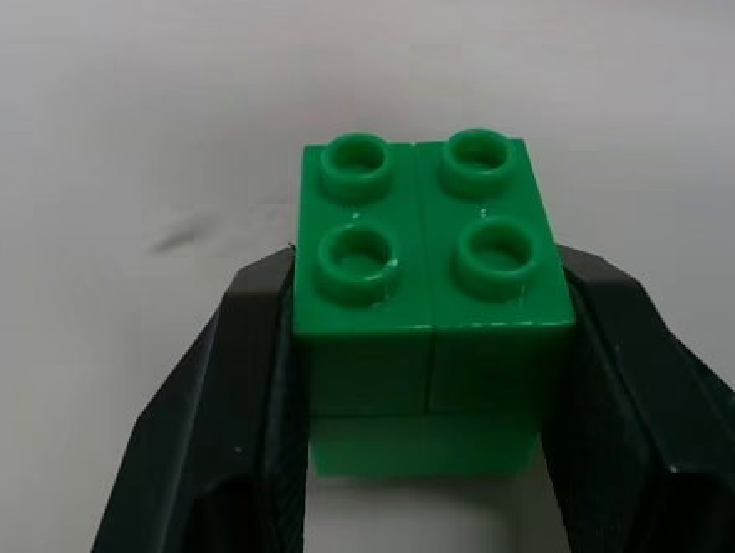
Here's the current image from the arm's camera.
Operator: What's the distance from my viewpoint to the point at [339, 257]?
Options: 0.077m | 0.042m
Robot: 0.077m
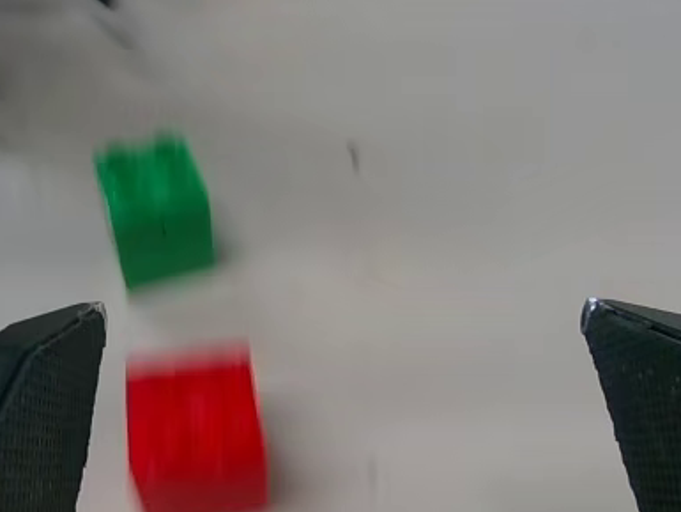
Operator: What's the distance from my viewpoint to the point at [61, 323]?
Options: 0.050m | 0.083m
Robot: 0.083m
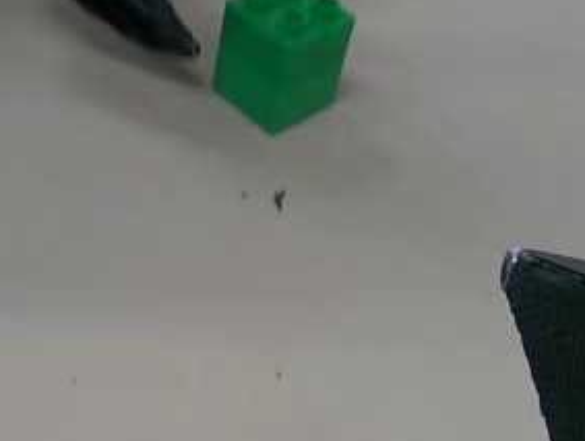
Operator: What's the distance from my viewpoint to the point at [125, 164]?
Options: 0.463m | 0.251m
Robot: 0.251m
